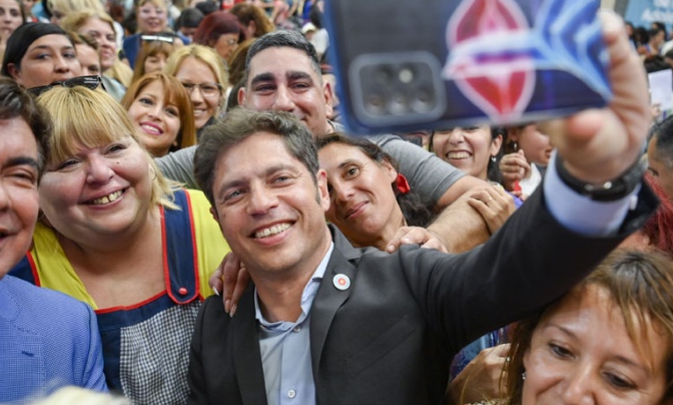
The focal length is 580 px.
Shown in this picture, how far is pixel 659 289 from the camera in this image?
119 cm

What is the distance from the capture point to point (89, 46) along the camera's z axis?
383 cm

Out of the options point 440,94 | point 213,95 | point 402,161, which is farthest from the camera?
point 213,95

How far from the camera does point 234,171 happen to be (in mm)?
1559

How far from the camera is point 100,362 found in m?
1.60

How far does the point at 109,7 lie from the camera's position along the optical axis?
7.55 m

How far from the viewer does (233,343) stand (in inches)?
60.0

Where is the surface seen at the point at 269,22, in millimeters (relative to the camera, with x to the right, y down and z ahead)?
(-680, -1839, 5882)

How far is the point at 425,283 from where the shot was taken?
4.47 ft

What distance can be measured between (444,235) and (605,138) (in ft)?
3.59

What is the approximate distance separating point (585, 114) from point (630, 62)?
11 centimetres

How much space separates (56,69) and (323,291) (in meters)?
2.50

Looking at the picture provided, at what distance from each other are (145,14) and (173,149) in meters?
3.18

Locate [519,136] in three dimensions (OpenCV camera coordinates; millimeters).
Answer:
(1121, -402, 3514)

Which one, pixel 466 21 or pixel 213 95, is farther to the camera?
pixel 213 95

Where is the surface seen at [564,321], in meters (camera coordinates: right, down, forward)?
(0.48, 0.25, 1.21)

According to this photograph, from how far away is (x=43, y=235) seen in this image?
185cm

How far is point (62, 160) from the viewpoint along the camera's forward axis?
1.74m

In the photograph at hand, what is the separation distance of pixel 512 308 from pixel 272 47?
167cm

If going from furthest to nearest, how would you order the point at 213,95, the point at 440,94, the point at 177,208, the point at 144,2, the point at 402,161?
the point at 144,2 → the point at 213,95 → the point at 402,161 → the point at 177,208 → the point at 440,94

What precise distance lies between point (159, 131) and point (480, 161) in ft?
5.48

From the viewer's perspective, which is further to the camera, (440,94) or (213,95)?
(213,95)
